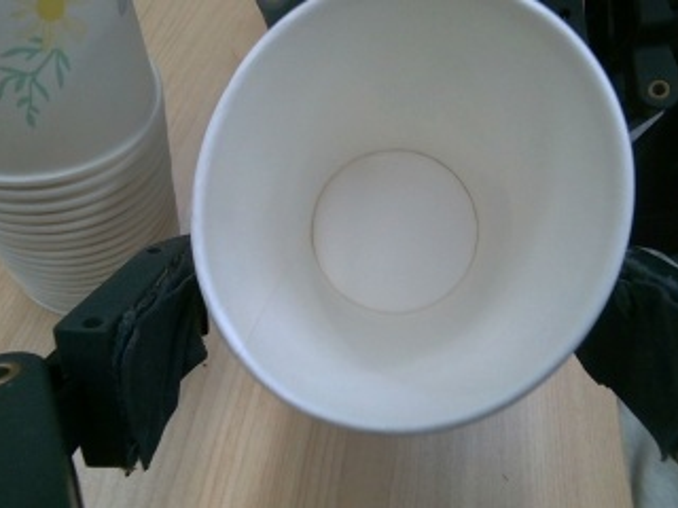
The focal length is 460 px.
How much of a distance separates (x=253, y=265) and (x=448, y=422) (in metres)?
0.049

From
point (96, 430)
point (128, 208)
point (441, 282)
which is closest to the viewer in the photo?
point (96, 430)

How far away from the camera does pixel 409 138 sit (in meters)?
0.104

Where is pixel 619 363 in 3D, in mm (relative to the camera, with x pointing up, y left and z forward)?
(-20, -51, 82)

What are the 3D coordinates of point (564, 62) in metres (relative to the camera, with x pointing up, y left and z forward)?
(0.032, -0.038, 0.077)

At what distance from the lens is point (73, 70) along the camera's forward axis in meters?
0.109

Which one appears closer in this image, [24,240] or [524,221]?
[524,221]

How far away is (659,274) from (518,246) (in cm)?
2.9

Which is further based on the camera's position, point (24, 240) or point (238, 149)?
point (24, 240)

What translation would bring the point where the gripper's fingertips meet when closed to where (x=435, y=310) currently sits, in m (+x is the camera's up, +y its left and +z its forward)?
(-0.009, -0.016, 0.013)

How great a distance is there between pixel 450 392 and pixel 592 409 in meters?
0.189

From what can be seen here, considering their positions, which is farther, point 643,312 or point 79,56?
point 79,56

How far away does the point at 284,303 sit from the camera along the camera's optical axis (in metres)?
0.104

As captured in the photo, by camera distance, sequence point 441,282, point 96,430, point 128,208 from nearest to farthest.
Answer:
point 96,430 < point 441,282 < point 128,208

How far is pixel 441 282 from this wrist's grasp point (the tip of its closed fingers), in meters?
0.026

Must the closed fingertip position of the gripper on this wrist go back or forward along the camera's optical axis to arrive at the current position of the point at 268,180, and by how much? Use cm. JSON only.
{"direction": "back", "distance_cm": 2.1}

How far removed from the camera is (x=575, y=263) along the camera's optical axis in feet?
0.278

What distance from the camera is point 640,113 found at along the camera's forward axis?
119mm

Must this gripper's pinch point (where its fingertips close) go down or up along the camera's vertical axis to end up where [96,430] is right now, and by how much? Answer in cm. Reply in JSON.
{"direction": "down", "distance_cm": 2.1}

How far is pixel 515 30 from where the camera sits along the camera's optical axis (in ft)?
0.266

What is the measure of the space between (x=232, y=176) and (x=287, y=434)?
0.477 ft

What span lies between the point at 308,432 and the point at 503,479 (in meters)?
0.090

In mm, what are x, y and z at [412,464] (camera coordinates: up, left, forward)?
(-91, -31, 198)

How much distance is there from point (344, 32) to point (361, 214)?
0.154 feet

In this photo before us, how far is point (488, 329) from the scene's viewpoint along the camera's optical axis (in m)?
0.099

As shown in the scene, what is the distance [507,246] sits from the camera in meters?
0.106

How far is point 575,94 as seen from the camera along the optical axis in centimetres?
7.7
